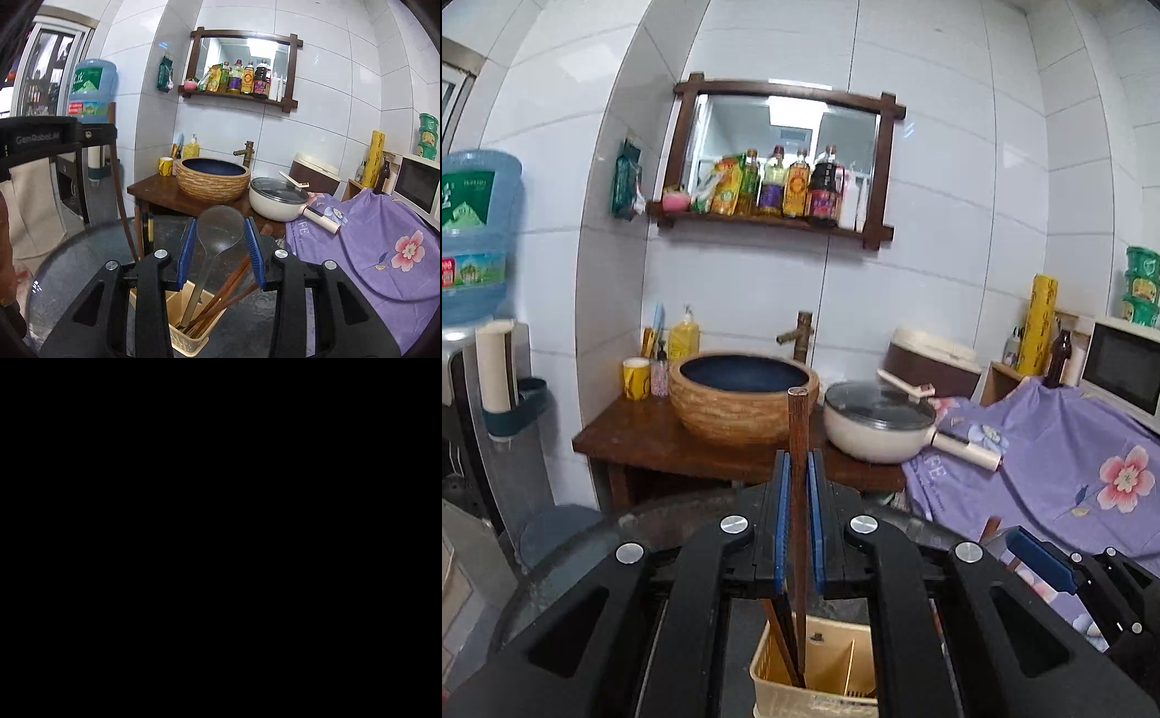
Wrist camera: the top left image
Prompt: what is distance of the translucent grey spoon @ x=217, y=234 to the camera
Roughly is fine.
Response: 116 mm

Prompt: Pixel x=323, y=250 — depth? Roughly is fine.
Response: 541 mm

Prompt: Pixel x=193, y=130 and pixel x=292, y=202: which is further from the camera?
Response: pixel x=193, y=130

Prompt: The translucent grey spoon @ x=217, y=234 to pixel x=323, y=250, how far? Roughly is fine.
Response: 648 mm

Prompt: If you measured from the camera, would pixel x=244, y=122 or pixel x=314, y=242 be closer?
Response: pixel x=314, y=242

